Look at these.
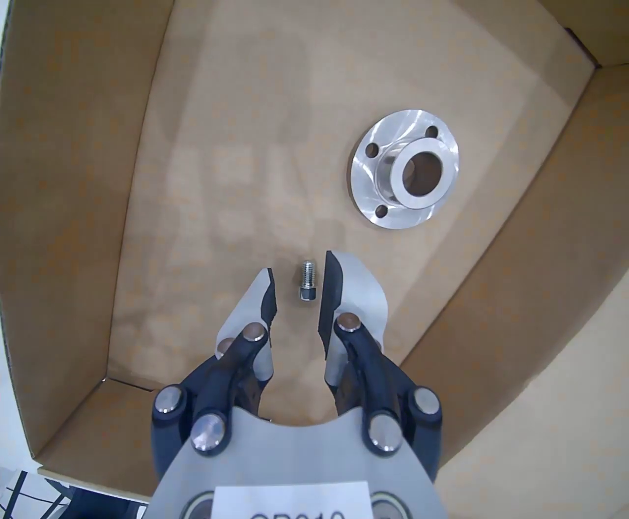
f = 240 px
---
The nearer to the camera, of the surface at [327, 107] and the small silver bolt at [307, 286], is the surface at [327, 107].
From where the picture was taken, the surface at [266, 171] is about 11.6 cm away.
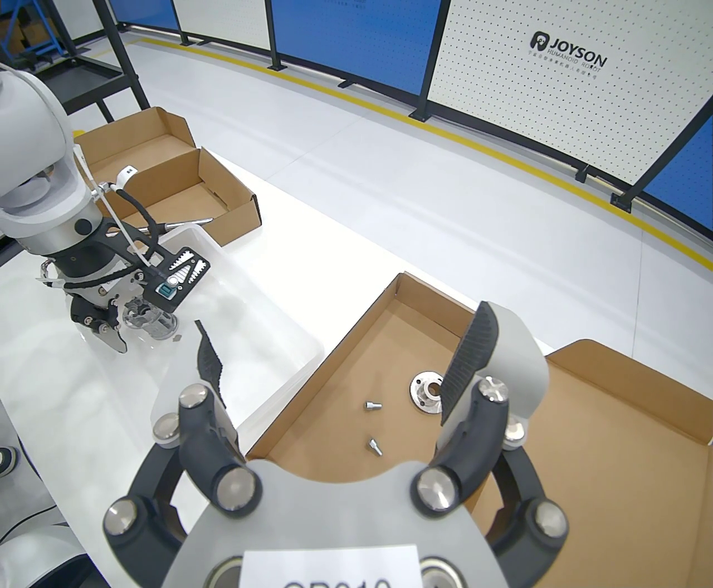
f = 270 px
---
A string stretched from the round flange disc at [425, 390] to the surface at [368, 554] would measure 32.6 cm.
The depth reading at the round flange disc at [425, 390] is 34.7 cm.
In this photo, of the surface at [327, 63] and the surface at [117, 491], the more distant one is the surface at [327, 63].
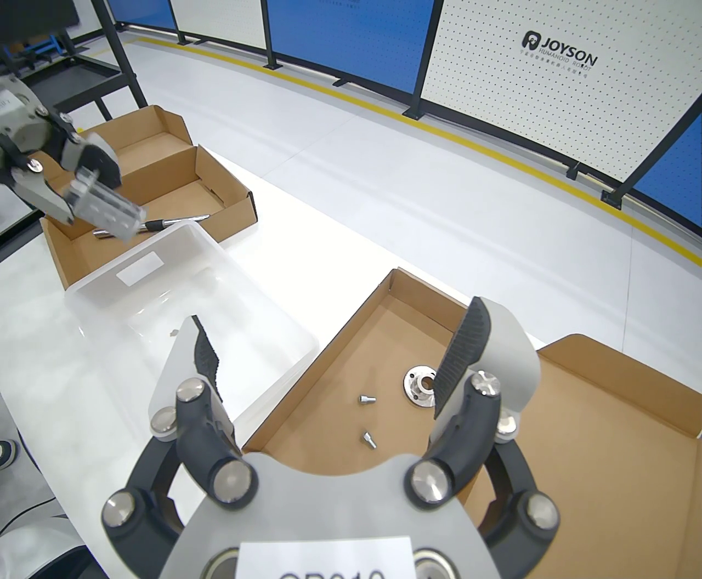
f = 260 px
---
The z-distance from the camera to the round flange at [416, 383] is 35.1 cm.
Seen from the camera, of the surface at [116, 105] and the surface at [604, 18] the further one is the surface at [116, 105].
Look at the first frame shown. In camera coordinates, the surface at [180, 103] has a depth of 10.2 cm.
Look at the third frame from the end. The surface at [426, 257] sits 14.1 cm from the camera.
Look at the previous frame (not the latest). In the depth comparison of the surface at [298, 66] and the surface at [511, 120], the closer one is the surface at [511, 120].
